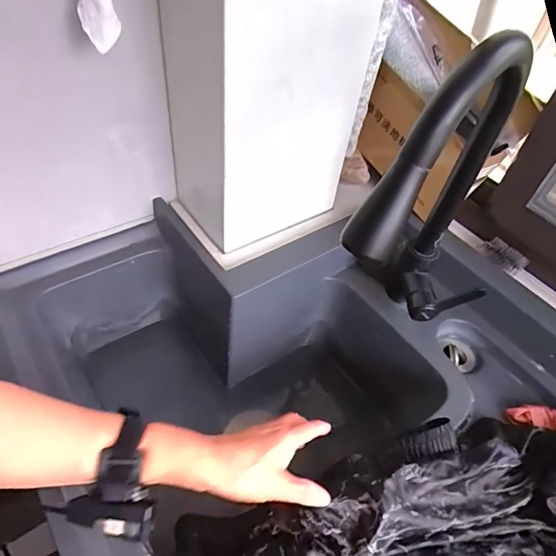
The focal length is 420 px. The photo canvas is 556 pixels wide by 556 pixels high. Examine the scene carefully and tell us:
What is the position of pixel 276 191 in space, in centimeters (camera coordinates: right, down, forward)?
(-0.2, -12.6, 60.0)

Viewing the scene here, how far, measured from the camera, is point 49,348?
2.005ft

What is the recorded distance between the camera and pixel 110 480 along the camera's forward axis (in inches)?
13.23

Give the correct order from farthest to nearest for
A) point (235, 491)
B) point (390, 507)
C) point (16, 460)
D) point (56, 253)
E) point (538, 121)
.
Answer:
point (56, 253)
point (538, 121)
point (390, 507)
point (235, 491)
point (16, 460)

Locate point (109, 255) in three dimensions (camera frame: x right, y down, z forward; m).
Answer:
(-0.251, -0.033, 0.618)

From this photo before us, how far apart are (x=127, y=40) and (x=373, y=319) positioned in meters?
0.474

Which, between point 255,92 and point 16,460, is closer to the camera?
point 16,460

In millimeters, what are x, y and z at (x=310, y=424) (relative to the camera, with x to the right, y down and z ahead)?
(35, 155, 440)

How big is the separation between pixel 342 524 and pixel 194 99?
49.6cm

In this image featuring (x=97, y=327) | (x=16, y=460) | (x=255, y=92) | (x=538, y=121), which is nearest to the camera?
(x=16, y=460)

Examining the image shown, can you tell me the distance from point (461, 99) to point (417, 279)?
0.995 ft

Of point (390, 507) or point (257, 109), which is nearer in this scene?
point (390, 507)

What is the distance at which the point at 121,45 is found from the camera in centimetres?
43.0

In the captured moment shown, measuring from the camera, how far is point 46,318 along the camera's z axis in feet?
1.926

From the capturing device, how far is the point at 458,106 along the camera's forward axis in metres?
0.302

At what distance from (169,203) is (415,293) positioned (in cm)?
39.2

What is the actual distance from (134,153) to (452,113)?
0.423 metres

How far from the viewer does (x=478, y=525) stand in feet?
1.403

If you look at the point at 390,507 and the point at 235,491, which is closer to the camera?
the point at 235,491

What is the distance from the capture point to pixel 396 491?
41.7 cm

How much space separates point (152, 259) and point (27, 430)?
36.3cm

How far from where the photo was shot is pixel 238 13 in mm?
367

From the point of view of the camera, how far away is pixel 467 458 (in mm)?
460
